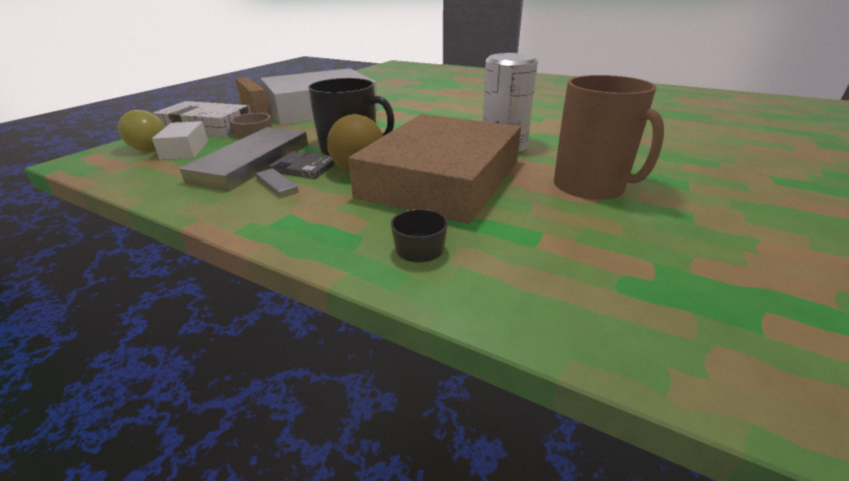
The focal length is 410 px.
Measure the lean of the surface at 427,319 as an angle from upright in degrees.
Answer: 90
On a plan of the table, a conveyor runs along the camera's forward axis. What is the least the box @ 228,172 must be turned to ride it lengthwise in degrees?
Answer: 21
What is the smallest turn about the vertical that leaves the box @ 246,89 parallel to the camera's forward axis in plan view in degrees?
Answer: 32
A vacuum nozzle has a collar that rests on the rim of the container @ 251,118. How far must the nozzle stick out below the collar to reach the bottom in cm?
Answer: 2.2
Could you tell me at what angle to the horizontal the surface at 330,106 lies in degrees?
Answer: 89
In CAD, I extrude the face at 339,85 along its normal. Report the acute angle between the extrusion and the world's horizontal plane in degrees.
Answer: 0
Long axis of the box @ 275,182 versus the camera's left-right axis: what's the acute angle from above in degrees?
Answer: 49
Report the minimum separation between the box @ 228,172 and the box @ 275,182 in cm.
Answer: 0.8
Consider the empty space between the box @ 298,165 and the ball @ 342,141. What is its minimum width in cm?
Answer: 1.1
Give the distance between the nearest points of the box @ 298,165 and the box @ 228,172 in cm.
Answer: 0.8
